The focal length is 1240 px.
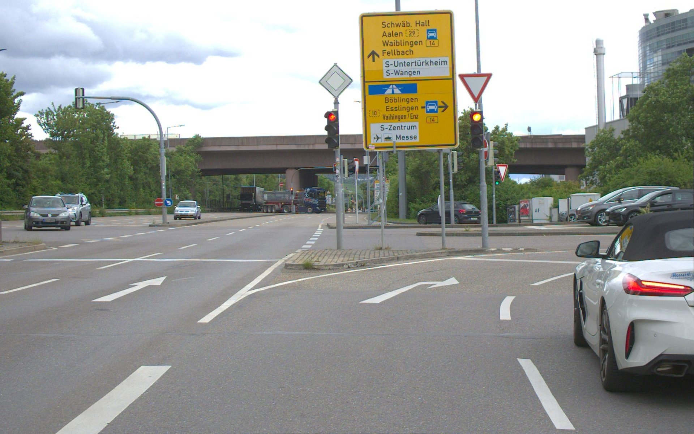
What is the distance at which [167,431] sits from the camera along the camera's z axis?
7.61 meters

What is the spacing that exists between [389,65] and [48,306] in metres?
15.4

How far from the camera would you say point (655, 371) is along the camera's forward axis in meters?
8.10

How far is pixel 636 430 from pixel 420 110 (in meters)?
21.7

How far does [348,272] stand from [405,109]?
26.3ft

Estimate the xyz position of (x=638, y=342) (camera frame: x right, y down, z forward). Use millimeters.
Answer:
(1920, 843, 8088)

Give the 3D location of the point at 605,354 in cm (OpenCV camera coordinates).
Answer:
(209, 113, 989)

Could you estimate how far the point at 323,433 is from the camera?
7673mm

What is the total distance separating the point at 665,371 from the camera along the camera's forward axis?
8027 millimetres

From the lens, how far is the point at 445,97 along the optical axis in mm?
29284

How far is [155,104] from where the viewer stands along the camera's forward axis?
195 feet

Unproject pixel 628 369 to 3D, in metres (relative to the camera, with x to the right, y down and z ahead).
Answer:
(1.94, 1.06, 8.45)

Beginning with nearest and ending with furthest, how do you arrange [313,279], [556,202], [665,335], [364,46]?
[665,335]
[313,279]
[364,46]
[556,202]

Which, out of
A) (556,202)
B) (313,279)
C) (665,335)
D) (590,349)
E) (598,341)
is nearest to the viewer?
(665,335)

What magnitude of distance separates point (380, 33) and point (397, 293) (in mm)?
12833

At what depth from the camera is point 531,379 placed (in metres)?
9.79

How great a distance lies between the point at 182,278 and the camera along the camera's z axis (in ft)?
67.9

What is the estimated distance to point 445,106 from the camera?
29.2m

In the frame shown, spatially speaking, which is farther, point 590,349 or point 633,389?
point 590,349

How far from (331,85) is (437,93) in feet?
8.22

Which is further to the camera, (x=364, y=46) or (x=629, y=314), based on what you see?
(x=364, y=46)

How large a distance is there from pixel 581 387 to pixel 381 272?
13122 millimetres

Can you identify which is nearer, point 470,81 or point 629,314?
point 629,314
